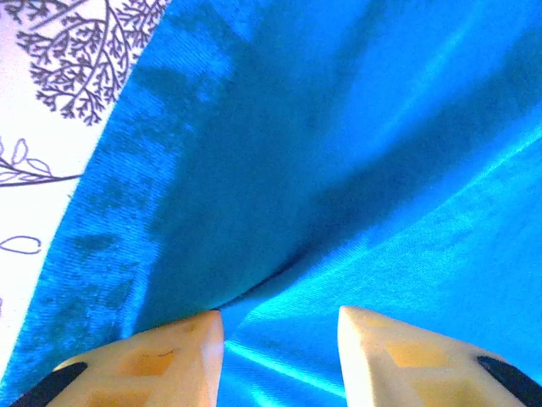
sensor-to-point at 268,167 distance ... 9 centimetres
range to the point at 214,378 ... 8 centimetres
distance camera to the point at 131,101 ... 7 centimetres
